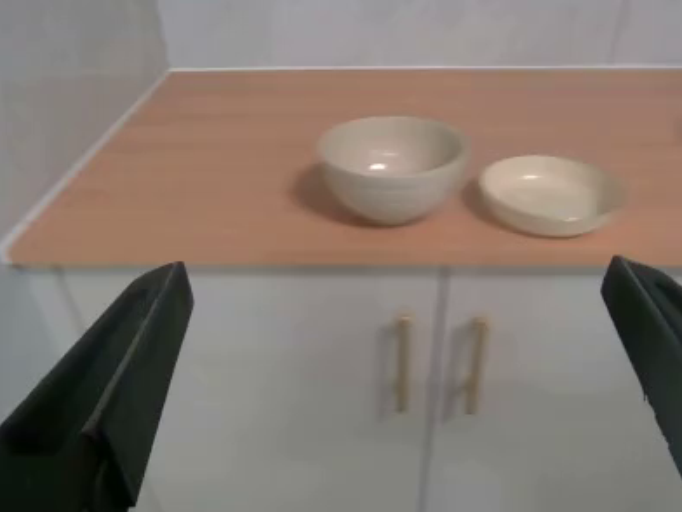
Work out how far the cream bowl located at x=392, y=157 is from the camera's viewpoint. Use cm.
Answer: ~60.8 cm
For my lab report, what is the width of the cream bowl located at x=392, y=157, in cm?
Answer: ~12.9 cm
